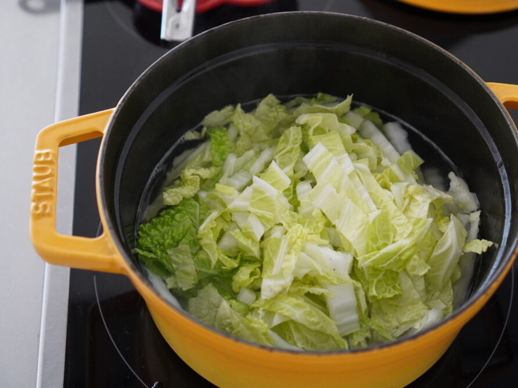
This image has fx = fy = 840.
Distance of the pot handle at column 47, row 199 from the lens? In cm, please. No need to be exact.
44 cm
